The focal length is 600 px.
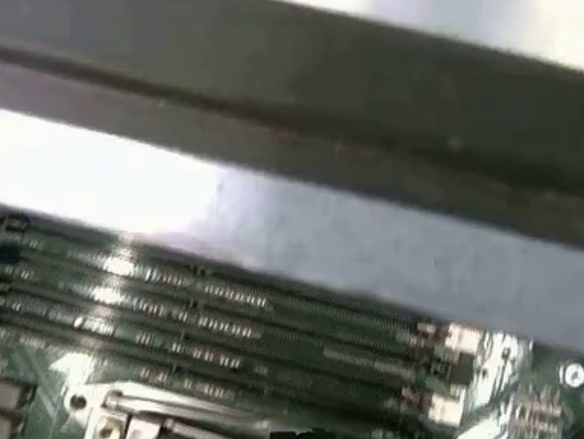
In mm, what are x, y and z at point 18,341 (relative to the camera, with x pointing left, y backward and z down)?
(88, -188, 39)

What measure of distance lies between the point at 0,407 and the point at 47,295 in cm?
3.8

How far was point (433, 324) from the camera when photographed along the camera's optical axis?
18.3 centimetres

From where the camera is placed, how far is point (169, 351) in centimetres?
18.7

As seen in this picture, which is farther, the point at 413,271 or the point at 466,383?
the point at 466,383

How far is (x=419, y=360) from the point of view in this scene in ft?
0.609

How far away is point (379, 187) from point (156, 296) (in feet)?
0.514

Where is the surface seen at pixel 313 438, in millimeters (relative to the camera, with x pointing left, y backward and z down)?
(-5, -143, 52)

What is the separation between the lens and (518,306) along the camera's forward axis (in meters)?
0.042

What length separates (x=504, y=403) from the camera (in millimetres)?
189

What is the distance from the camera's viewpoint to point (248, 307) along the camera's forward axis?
0.188 meters

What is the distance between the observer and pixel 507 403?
0.189 meters

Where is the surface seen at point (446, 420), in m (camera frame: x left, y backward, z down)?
(-0.044, -0.171, 0.057)

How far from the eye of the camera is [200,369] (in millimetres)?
187

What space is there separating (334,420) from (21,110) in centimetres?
16.2

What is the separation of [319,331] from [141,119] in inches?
6.02

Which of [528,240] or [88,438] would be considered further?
[88,438]

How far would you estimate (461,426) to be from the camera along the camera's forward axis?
0.616 ft

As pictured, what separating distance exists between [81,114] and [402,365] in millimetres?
161

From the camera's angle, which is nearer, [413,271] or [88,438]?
[413,271]
